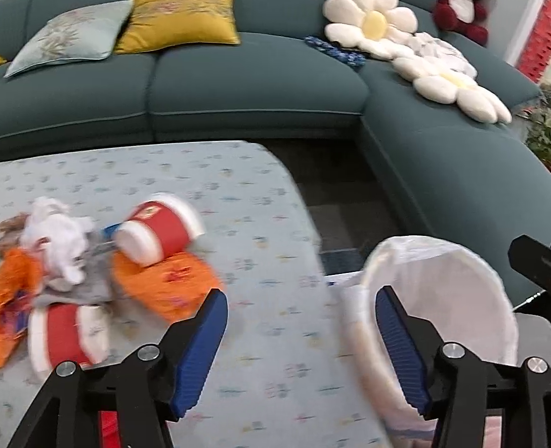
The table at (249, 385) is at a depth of twenty-seven centimetres.
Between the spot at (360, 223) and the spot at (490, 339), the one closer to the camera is the spot at (490, 339).
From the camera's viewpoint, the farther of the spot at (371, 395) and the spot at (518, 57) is the spot at (518, 57).
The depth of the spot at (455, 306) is forty-two centimetres.
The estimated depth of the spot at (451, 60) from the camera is one hundred fourteen centimetres.
